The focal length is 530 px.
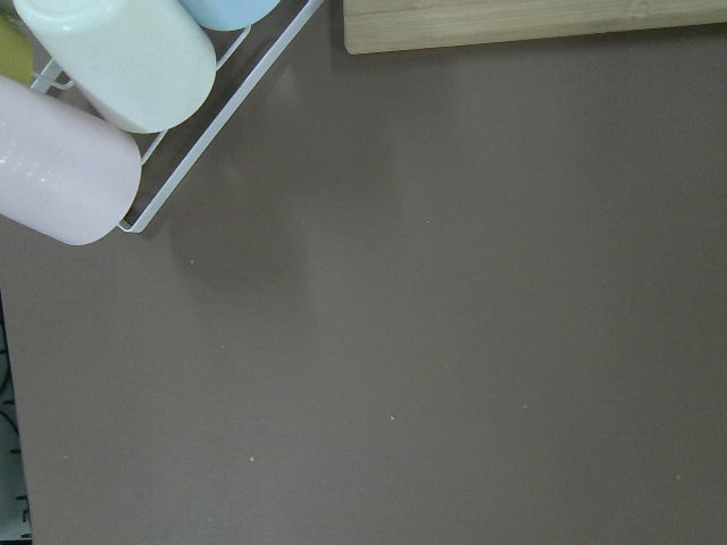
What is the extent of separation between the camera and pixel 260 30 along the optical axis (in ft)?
1.23

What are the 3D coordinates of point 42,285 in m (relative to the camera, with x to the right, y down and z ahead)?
(-0.247, 0.008, 0.406)

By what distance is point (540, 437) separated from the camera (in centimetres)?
36.2

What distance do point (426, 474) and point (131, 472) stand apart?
8.81 inches

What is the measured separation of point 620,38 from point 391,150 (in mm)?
165

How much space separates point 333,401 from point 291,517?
0.09 m

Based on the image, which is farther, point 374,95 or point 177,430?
point 177,430

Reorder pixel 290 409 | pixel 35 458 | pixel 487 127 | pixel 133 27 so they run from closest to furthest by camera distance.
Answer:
pixel 133 27
pixel 487 127
pixel 290 409
pixel 35 458

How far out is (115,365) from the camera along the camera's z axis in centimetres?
40.0

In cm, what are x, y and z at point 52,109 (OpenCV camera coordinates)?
(-15.8, -8.4, 26.7)

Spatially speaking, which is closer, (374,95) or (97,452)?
(374,95)

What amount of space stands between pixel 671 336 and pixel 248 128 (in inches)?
12.70

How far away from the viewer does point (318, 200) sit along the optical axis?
1.229 feet

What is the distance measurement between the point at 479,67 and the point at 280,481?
325 mm

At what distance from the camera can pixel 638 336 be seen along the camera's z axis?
35.1cm

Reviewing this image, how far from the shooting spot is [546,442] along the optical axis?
14.24 inches

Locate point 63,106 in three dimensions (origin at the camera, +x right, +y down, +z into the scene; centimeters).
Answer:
(-15.8, -8.9, 27.6)

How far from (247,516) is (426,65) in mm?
349

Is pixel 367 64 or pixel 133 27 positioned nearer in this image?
pixel 133 27

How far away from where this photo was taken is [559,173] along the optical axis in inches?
13.87

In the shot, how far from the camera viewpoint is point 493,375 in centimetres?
36.4

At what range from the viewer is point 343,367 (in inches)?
14.87

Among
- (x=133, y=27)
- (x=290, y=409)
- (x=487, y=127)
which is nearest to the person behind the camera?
(x=133, y=27)
